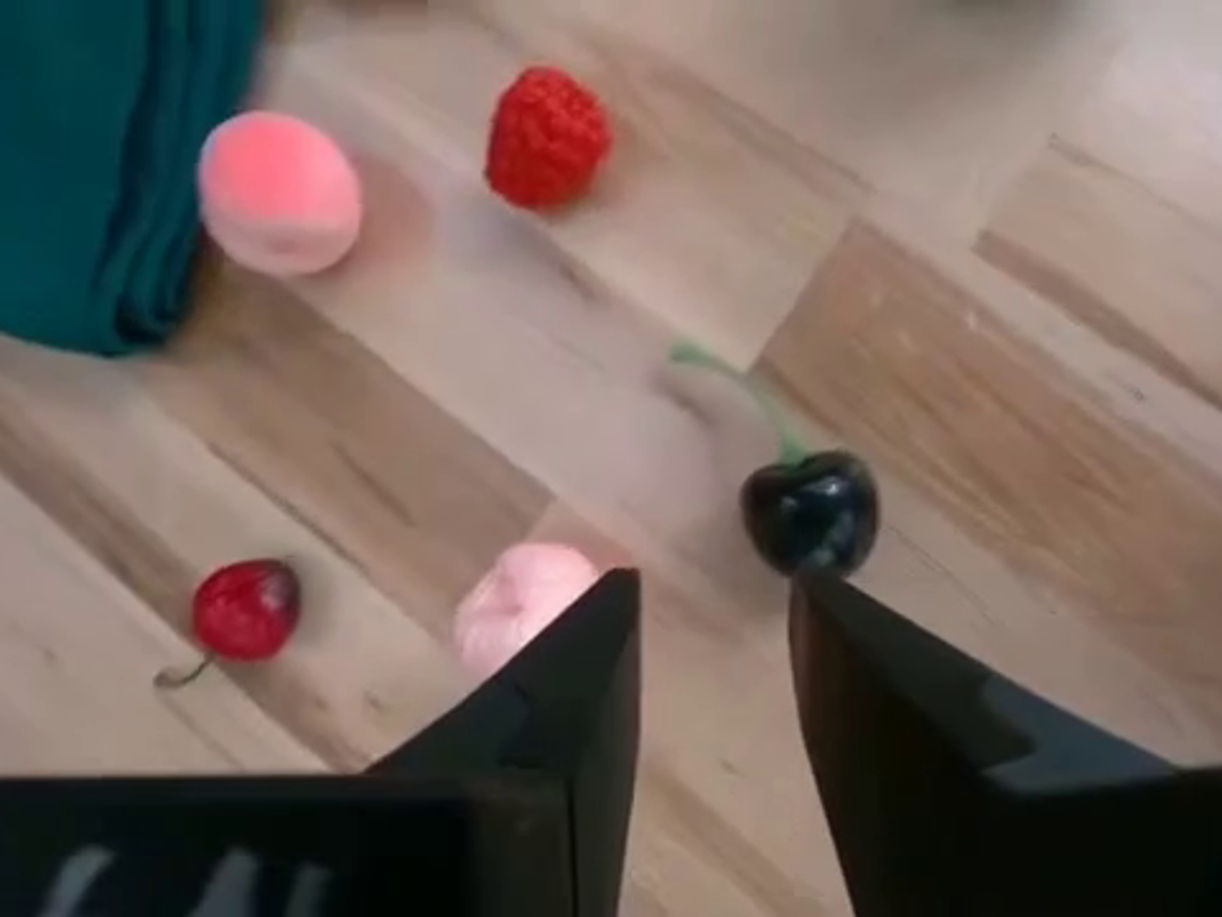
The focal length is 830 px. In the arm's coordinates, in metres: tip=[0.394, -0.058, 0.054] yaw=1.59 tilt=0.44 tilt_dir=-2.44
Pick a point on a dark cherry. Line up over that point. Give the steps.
Dark cherry: pixel (810, 513)
Where the gripper would land: (775, 555)
Error right in the image ≈ 0.007 m
Error up in the image ≈ 0.008 m
Image right, in the arm's axes = (cos(yaw), sin(yaw)) = (cos(1.59), sin(1.59)) = (-0.019, 1.000)
Image up, in the arm's axes = (-sin(yaw), cos(yaw)) = (-1.000, -0.019)
Move = error right × image right + error up × image up = 0.007 × (-0.019, 1.000) + 0.008 × (-1.000, -0.019) = (-0.008, 0.007) m
Target = tip + move = (0.394, -0.058) + (-0.008, 0.007) = (0.386, -0.051) m
Distance to move = √((-0.008)² + 0.007²) = 0.011 m
Lined up before moving (within 0.02 m)? 0.011 < 0.02, so yes
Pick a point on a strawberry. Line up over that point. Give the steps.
Strawberry: pixel (548, 133)
Where the gripper would land: (775, 555)
Error right in the image ≈ -0.041 m
Error up in the image ≈ 0.079 m
Image right, in the arm's axes = (cos(yaw), sin(yaw)) = (cos(1.59), sin(1.59)) = (-0.019, 1.000)
Image up, in the arm's axes = (-sin(yaw), cos(yaw)) = (-1.000, -0.019)
Move = error right × image right + error up × image up = -0.041 × (-0.019, 1.000) + 0.079 × (-1.000, -0.019) = (-0.078, -0.043) m
Target = tip + move = (0.394, -0.058) + (-0.078, -0.043) = (0.316, -0.101) m
Distance to move = √((-0.078)² + (-0.043)²) = 0.089 m
Lined up before moving (within 0.02 m)? 0.089 ≥ 0.02, so no
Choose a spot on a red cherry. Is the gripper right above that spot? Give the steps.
Red cherry: pixel (245, 607)
Where the gripper would land: (775, 555)
Error right in the image ≈ -0.115 m
Error up in the image ≈ -0.016 m
Image right, in the arm's axes = (cos(yaw), sin(yaw)) = (cos(1.59), sin(1.59)) = (-0.019, 1.000)
Image up, in the arm's axes = (-sin(yaw), cos(yaw)) = (-1.000, -0.019)
Move = error right × image right + error up × image up = -0.115 × (-0.019, 1.000) + (-0.016) × (-1.000, -0.019) = (0.018, -0.115) m
Target = tip + move = (0.394, -0.058) + (0.018, -0.115) = (0.412, -0.173) m
Distance to move = √(0.018² + (-0.115)²) = 0.116 m
Lined up (within 0.02 m)? 0.116 ≥ 0.02, so no
